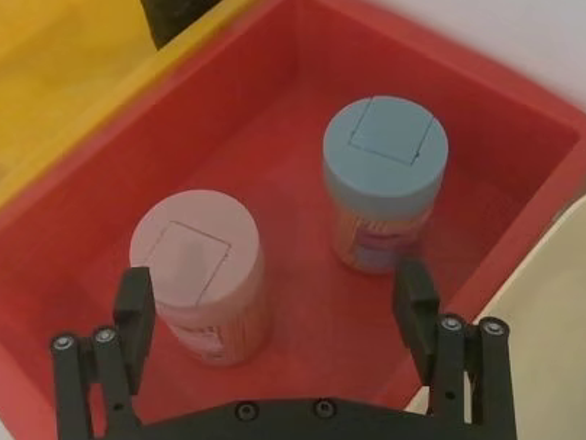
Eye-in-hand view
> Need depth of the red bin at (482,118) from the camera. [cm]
27.3
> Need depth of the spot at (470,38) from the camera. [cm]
27.5
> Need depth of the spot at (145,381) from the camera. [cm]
27.0
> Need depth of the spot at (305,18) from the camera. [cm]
30.7
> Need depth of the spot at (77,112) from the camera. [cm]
35.5
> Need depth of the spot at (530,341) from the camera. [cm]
26.6
